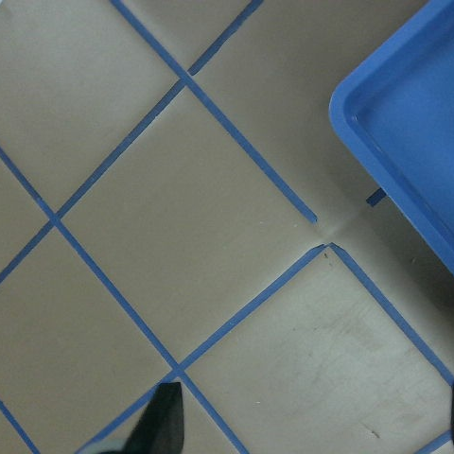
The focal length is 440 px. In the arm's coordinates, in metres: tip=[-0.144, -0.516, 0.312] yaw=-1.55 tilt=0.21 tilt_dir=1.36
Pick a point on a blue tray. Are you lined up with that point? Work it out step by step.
Blue tray: pixel (428, 113)
Spot straight below the gripper: (357, 264)
Error right in the image ≈ 0.073 m
Error up in the image ≈ 0.159 m
Image right, in the arm's axes = (cos(yaw), sin(yaw)) = (cos(-1.55), sin(-1.55)) = (0.021, -1.000)
Image up, in the arm's axes = (-sin(yaw), cos(yaw)) = (1.000, 0.021)
Move = error right · image right + error up · image up = 0.073 · (0.021, -1.000) + 0.159 · (1.000, 0.021) = (0.161, -0.070) m
New position = tip + move = (-0.144, -0.516) + (0.161, -0.070) = (0.017, -0.586) m
Distance to move = √(0.161² + (-0.070)²) = 0.176 m
Lined up (within 0.02 m)? 0.176 ≥ 0.02, so no
